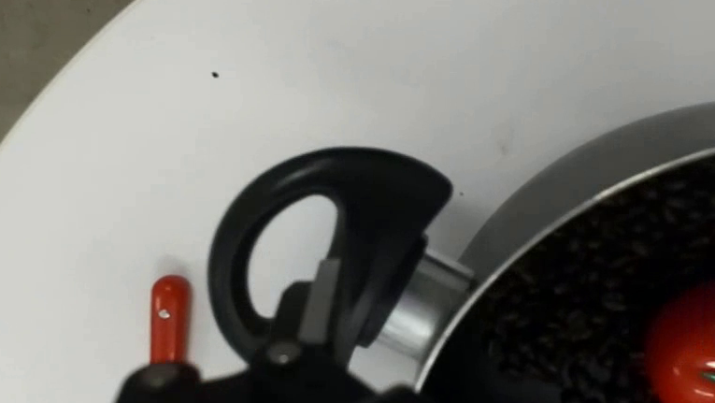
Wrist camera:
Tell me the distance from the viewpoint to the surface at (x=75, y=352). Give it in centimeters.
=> Around 36.6 cm.
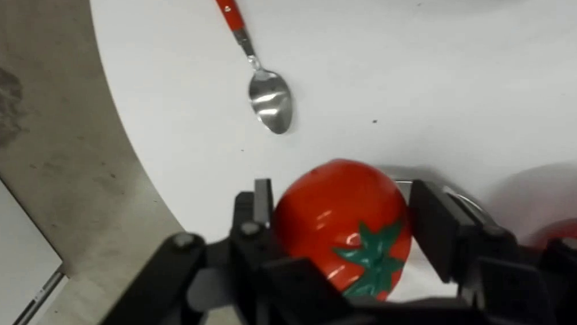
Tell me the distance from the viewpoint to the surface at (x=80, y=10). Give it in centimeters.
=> Around 109.9 cm.
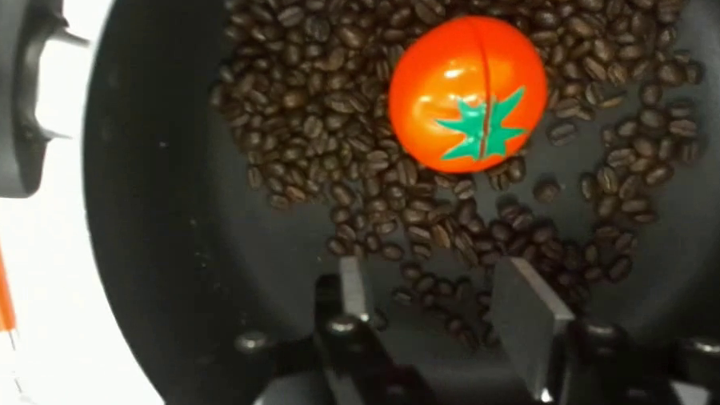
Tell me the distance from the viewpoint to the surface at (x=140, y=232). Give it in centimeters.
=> Around 21.6 cm.
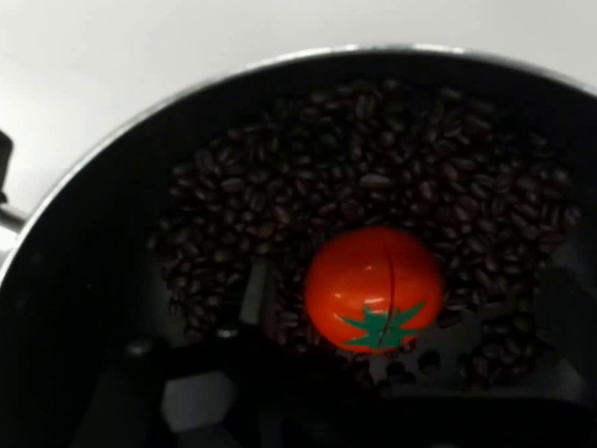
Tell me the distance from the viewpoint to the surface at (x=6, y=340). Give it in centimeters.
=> Around 16.3 cm.
